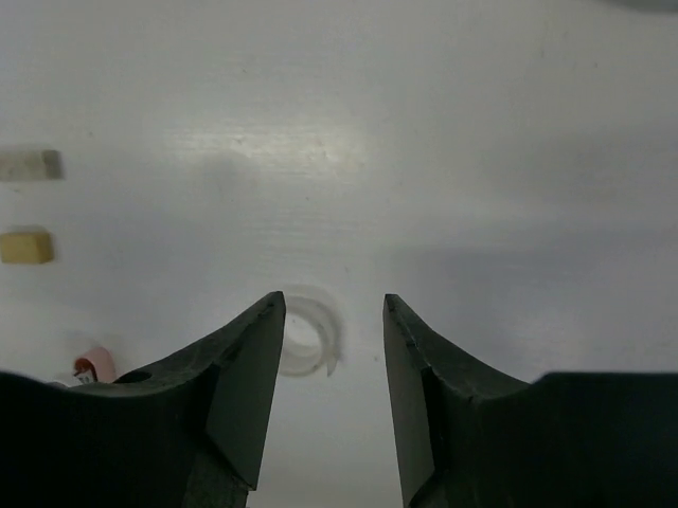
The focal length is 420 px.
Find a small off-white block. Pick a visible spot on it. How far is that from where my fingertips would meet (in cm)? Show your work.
Where the fingertips would meet: pixel (331, 304), depth ≈ 14.9 cm
Small off-white block: pixel (19, 164), depth ≈ 29.2 cm
Ahead = object depth − fingertip depth = 29.2 − 14.9 = 14.3 cm
Right of the fingertips ≈ -22.8 cm
Down from the fingertips ≈ -8.1 cm
Distance = √(ahead² + right² + down²) = √(14.3² + (-22.8)² + (-8.1)²) = 28.1 cm
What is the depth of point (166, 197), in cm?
27.9
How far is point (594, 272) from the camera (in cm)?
23.9
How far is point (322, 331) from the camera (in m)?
0.277
